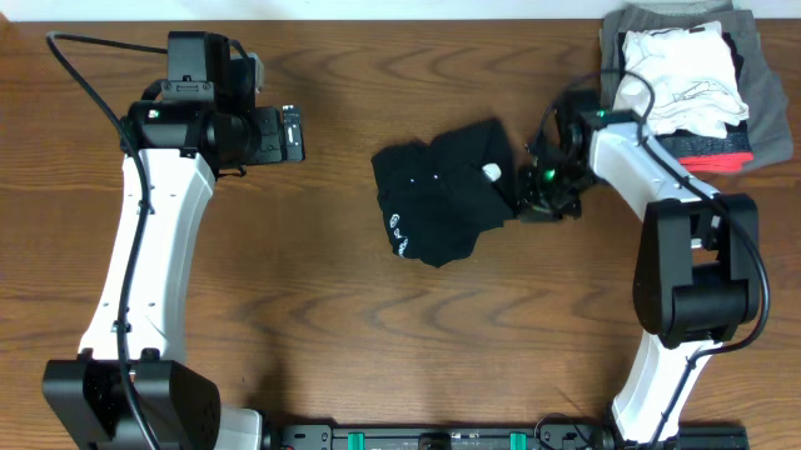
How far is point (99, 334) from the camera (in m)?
0.413
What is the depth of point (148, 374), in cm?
39.7
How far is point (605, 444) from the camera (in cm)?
69.7
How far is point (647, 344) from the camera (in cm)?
58.7
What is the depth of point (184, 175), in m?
0.475
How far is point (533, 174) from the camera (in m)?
0.850
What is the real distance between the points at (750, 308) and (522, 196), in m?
0.364
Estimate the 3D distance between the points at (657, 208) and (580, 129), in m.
0.218
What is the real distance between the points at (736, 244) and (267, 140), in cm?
49.7
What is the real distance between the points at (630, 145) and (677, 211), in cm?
14.6
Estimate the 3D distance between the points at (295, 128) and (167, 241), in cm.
27.7
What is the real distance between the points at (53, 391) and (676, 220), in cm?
50.8
